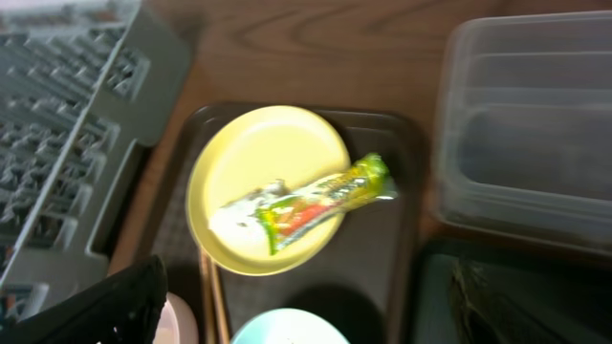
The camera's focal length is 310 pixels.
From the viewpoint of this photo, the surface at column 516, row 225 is 25.3 cm away.
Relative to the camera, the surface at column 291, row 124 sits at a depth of 35.5 cm.
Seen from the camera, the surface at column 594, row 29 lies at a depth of 20.0 cm.
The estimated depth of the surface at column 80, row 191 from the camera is 35.1 cm.
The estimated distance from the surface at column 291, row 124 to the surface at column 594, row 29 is 25.8 cm.
